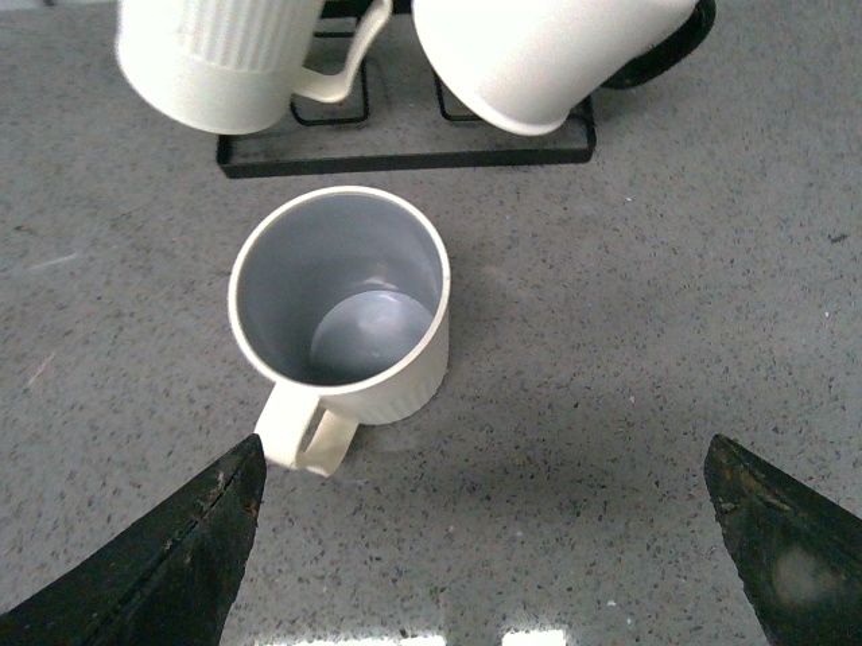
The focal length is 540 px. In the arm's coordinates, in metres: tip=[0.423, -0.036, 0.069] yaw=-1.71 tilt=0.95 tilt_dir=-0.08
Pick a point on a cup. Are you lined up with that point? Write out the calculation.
Cup: at (338, 303)
Going straight down, the gripper lands at: (473, 521)
Gap right in the image ≈ -0.071 m
Gap up in the image ≈ 0.113 m
Image right, in the arm's axes = (cos(yaw), sin(yaw)) = (cos(-1.71), sin(-1.71)) = (-0.139, -0.990)
Image up, in the arm's axes = (-sin(yaw), cos(yaw)) = (0.990, -0.139)
Move = gap right × image right + gap up × image up = -0.071 × (-0.139, -0.990) + 0.113 × (0.990, -0.139) = (0.122, 0.055) m
Target = tip + move = (0.423, -0.036) + (0.122, 0.055) = (0.545, 0.019) m
Distance to move = √(0.122² + 0.055²) = 0.134 m
Lined up (within 0.02 m)? 0.134 ≥ 0.02, so no
